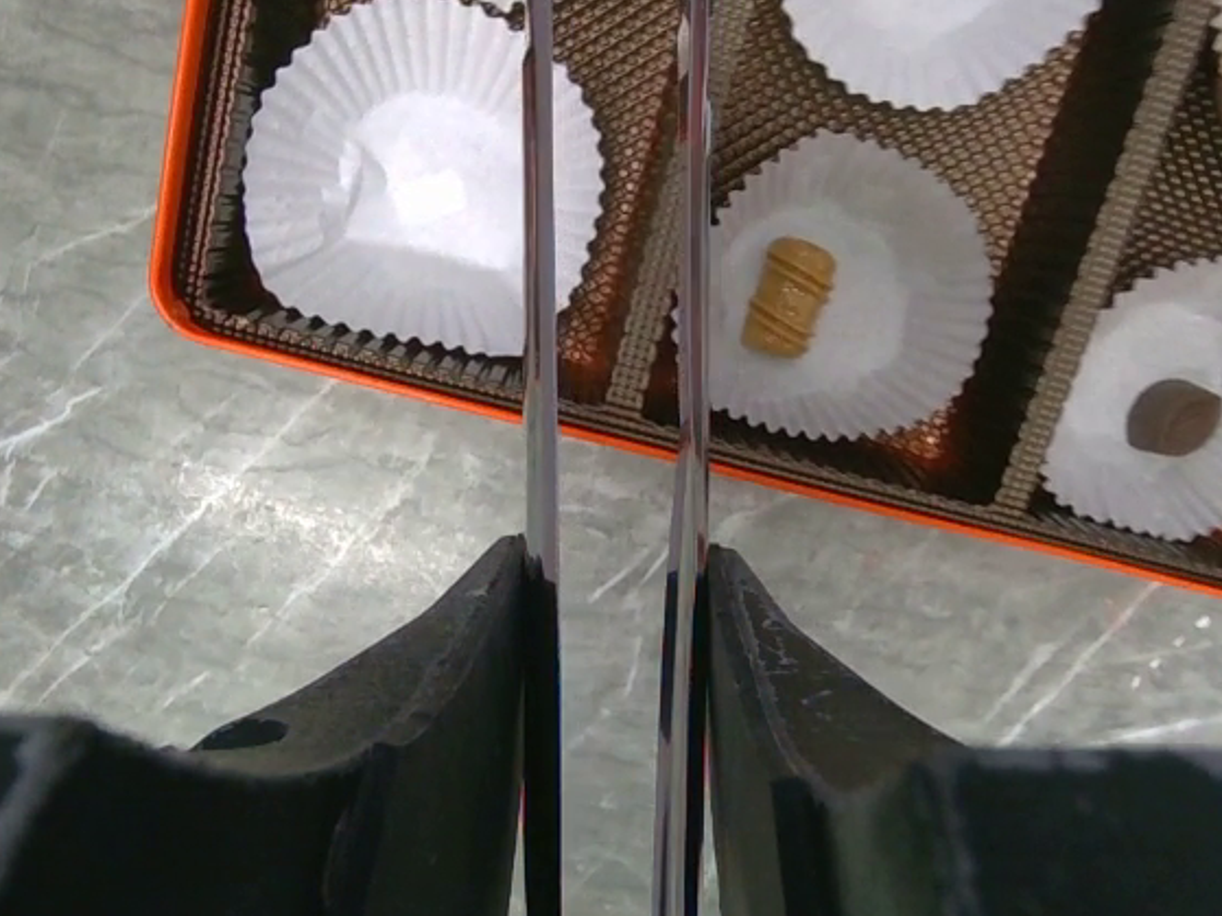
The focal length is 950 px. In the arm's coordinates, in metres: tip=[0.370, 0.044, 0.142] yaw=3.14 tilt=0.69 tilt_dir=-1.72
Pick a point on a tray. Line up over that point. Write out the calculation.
Tray: at (1094, 171)
Spot straight below the gripper: (592, 422)
Error right in the image ≈ 0.123 m
Error up in the image ≈ 0.069 m
Image right, in the arm's axes = (cos(yaw), sin(yaw)) = (cos(3.14), sin(3.14)) = (-1.000, 0.002)
Image up, in the arm's axes = (-sin(yaw), cos(yaw)) = (-0.002, -1.000)
Move = error right × image right + error up × image up = 0.123 × (-1.000, 0.002) + 0.069 × (-0.002, -1.000) = (-0.123, -0.069) m
New position = tip + move = (0.370, 0.044) + (-0.123, -0.069) = (0.247, -0.025) m
Length of the move = √((-0.123)² + (-0.069)²) = 0.141 m
Already lined up (within 0.02 m)? 0.141 ≥ 0.02, so no
